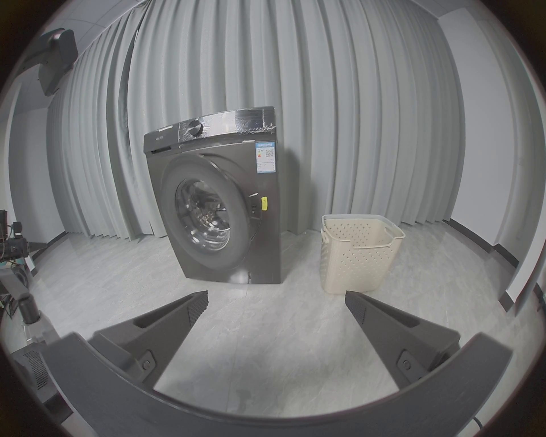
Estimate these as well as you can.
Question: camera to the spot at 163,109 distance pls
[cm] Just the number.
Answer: 81.7

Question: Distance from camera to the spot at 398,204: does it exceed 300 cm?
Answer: Nope

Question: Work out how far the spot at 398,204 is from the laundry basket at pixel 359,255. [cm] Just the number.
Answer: 103.6

